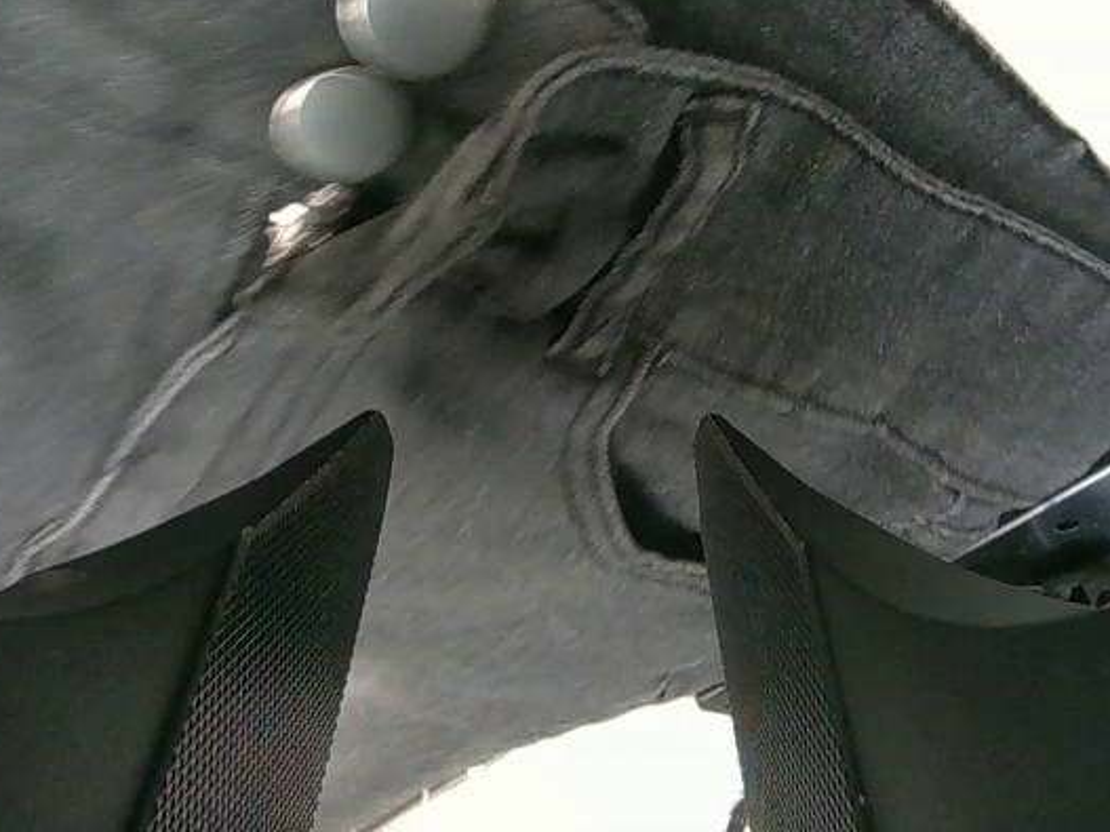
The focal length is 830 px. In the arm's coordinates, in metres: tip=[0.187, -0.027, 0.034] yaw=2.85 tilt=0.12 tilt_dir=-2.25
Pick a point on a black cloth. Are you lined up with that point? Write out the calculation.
Black cloth: at (746, 188)
Where the gripper would land: (540, 365)
Offset right in the image ~ 0.036 m
Offset up in the image ~ 0.036 m
Image right, in the arm's axes = (cos(yaw), sin(yaw)) = (cos(2.85), sin(2.85)) = (-0.958, 0.287)
Image up, in the arm's axes = (-sin(yaw), cos(yaw)) = (-0.287, -0.958)
Move = offset right * image right + offset up * image up = 0.036 * (-0.958, 0.287) + 0.036 * (-0.287, -0.958) = (-0.045, -0.024) m
New position = tip + move = (0.187, -0.027) + (-0.045, -0.024) = (0.142, -0.051) m
Length of the move = sqrt((-0.045)**2 + (-0.024)**2) = 0.051 m
Lined up (within 0.02 m)? 0.051 >= 0.02, so no
